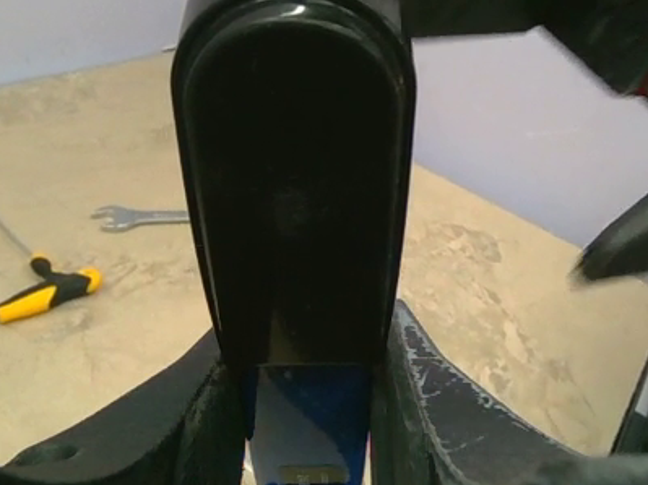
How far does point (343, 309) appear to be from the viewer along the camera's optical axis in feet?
0.328

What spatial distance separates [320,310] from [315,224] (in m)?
0.017

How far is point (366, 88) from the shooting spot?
0.242ft

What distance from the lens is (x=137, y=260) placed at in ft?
1.898

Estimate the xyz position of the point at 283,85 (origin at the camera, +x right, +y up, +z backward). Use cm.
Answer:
(-0.4, 1.7, -7.3)

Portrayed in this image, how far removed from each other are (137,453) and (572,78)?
739mm

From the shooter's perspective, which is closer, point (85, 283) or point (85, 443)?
point (85, 443)

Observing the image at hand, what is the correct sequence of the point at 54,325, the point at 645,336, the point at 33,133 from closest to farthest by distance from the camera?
the point at 54,325, the point at 645,336, the point at 33,133

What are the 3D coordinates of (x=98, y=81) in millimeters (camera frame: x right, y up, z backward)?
(-267, 190, -828)

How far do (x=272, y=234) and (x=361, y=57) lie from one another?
0.027m

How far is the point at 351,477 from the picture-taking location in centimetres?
14.1

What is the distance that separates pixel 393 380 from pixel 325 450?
0.109ft

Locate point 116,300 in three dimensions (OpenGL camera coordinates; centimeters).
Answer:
(-15.5, -4.3, -53.5)

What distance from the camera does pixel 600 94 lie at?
2.352 feet

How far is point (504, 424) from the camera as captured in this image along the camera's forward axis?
8.5 centimetres

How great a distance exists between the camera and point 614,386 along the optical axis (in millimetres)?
583

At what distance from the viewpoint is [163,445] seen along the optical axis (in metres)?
0.079

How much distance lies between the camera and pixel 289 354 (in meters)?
0.109

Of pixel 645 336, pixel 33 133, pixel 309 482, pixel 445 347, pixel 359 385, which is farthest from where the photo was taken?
pixel 33 133

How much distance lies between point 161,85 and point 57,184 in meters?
0.263

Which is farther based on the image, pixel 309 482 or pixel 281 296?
pixel 309 482

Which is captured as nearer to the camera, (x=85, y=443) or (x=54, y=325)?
(x=85, y=443)
